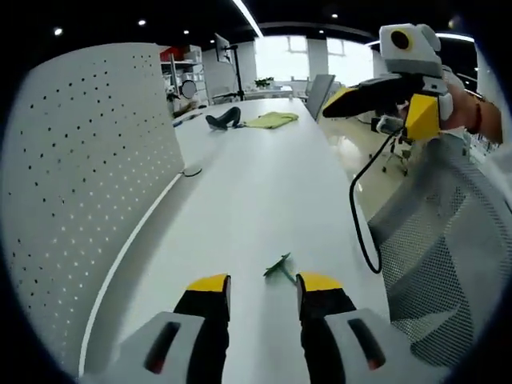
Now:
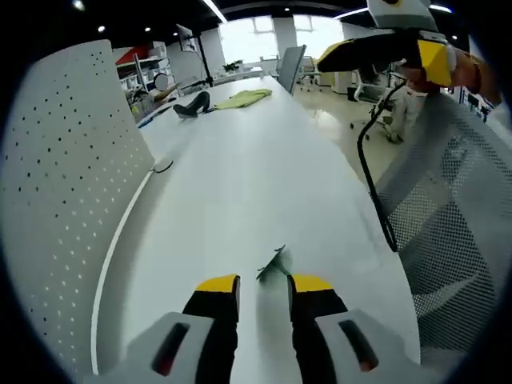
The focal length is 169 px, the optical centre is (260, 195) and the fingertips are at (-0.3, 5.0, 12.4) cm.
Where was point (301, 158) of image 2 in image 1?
[315, 185]
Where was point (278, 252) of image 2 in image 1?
[284, 258]
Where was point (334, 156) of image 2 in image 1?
[343, 185]
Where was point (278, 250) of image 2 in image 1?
[284, 256]
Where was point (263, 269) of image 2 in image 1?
[269, 269]
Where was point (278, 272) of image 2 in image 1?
[282, 274]
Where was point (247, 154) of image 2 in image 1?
[268, 172]
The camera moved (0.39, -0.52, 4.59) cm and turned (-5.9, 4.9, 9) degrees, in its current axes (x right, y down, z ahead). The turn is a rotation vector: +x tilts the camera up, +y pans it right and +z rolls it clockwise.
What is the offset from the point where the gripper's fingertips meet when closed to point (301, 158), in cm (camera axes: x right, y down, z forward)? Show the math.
Match in image 1: (315, 185)
Lens distortion: small
Corrected for the turn = (315, 185) rotated by (5.9, -4.9, -9) degrees = (297, 161)
Parallax in x = 297 − 301 = -4 px, too small to triangulate
Depth by eye ≈ 28.5 cm
Right of the camera ≈ 7.1 cm
Down from the camera ≈ -6.4 cm
From the fingertips = (right, down, depth) − fingertips = (7.1, -6.4, 28.5) − (-0.3, 5.0, 12.4) = (7.4, -11.4, 16.1) cm
Would closing now pinch that exact spot? no
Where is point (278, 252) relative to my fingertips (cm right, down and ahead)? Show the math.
Match in image 1: (284, 258)
Lens distortion: small
Corrected for the turn = (284, 258) rotated by (5.9, -4.9, -9) degrees = (277, 235)
Parallax in y = 235 − 252 = -17 px
Pixels from centre = 235 − 195 = 40 px
Depth = (focal length × move down − pixels from centre × move ahead) / parallax = (169 × (-0.52) − 40 × 4.59) / (-17) = (-87.88 − 183.6) / (-17) = -271.48 / (-17) = 16.0 cm
Right of the camera ≈ 1.8 cm
Down from the camera ≈ 5.6 cm
From the fingertips = (right, down, depth) − fingertips = (1.8, 5.6, 16.0) − (-0.3, 5.0, 12.4) = (2.1, 0.6, 3.6) cm
Would closing now pinch that exact spot? no
